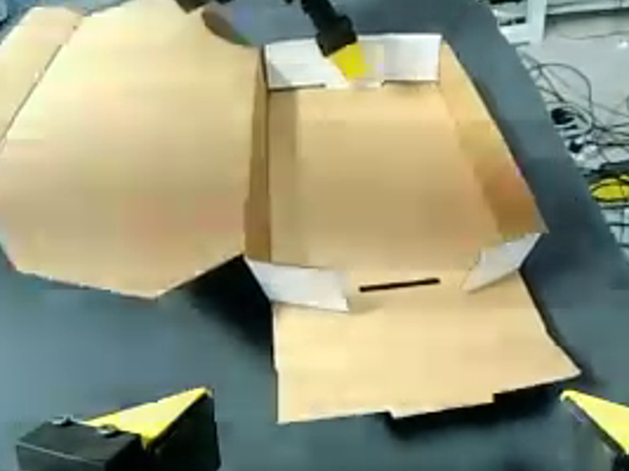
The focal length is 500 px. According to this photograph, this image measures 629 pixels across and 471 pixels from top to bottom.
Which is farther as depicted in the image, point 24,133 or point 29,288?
point 29,288

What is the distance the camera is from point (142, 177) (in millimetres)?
249

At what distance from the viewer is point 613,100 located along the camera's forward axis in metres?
1.392

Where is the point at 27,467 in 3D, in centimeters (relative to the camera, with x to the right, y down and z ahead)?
(-5.3, 4.1, 7.1)

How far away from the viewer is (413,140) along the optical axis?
1.130 ft

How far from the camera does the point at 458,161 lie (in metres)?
0.330

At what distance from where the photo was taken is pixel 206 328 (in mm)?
320

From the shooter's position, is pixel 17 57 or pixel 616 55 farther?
pixel 616 55

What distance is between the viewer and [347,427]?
26.2cm

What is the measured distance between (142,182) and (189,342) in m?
0.119

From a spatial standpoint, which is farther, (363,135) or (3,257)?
(3,257)

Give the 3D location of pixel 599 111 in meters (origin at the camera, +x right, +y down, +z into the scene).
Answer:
(0.905, -0.400, 1.373)

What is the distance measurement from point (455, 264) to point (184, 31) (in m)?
0.243

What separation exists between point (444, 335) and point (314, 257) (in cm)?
8.9

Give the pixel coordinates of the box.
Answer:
(373,173)

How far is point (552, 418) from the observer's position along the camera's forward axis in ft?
0.774

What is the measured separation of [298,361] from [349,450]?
0.063 meters

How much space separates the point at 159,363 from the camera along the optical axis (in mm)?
313
